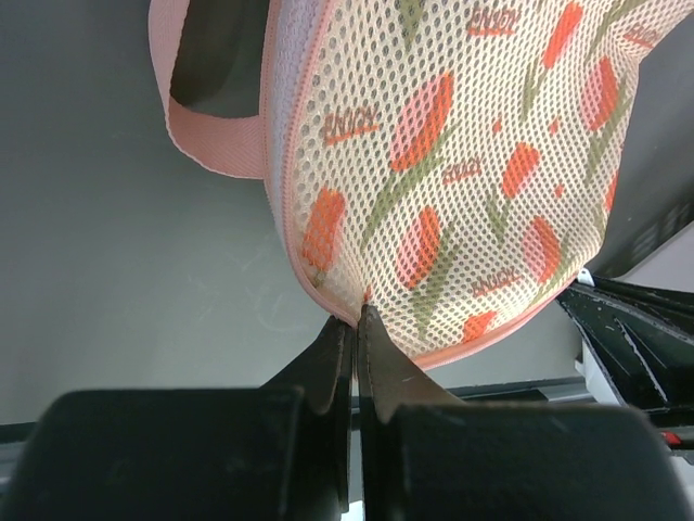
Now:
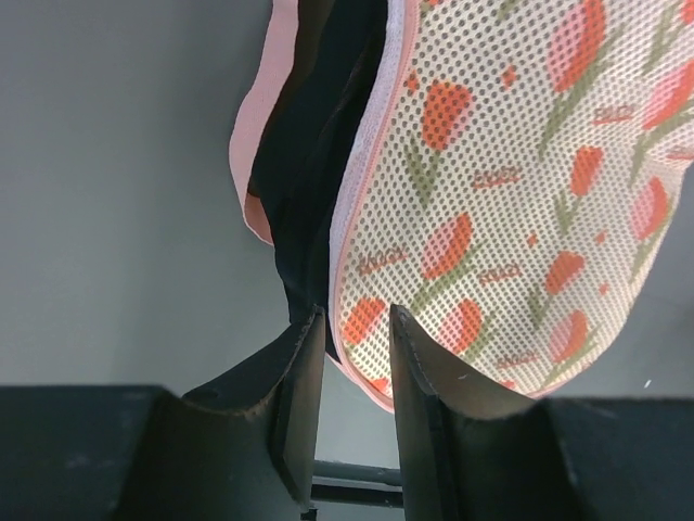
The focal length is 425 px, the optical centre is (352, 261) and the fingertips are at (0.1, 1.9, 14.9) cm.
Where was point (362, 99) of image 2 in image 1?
out of view
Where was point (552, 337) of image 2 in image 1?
[524, 250]
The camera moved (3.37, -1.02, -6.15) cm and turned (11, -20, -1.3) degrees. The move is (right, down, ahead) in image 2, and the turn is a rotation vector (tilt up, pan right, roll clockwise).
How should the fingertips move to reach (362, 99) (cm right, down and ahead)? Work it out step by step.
Same point in image 1: out of view, so can't triangulate
Estimated depth ~ 14.1 cm
Right of the camera = (x - centre x) * depth / focal length = (362 - 352) * 14.1 / 425 = 0.3 cm
Down from the camera = (y - centre y) * depth / focal length = (99 - 261) * 14.1 / 425 = -5.4 cm
Offset = (right, down, depth) - fingertips = (0.3, -5.4, 14.1) - (0.1, 1.9, 14.9) = (0.2, -7.3, -0.8) cm
If I closed now, would that point be between the fingertips? no
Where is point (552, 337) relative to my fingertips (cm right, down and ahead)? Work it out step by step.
Same point in image 1: (524, 250)
Lens distortion: small
Without the rotation = (524, 250) rotated by (-11, 20, 1.3) degrees = (740, 348)
Parallax in x = 740 - 552 = 188 px
Pixels from centre = 740 - 352 = 388 px
Depth = (focal length * move right - pixels from centre * move ahead) / parallax = (425 * 3.37 - 388 * (-6.15)) / 188 = (1432.25 - (-2386.2)) / 188 = 3818.45 / 188 = 20.3 cm
Right of the camera = (x - centre x) * depth / focal length = (552 - 352) * 20.3 / 425 = 9.6 cm
Down from the camera = (y - centre y) * depth / focal length = (337 - 261) * 20.3 / 425 = 3.6 cm
Offset = (right, down, depth) - fingertips = (9.6, 3.6, 20.3) - (0.1, 1.9, 14.9) = (9.5, 1.7, 5.4) cm
If I closed now, would that point be between the fingertips? no
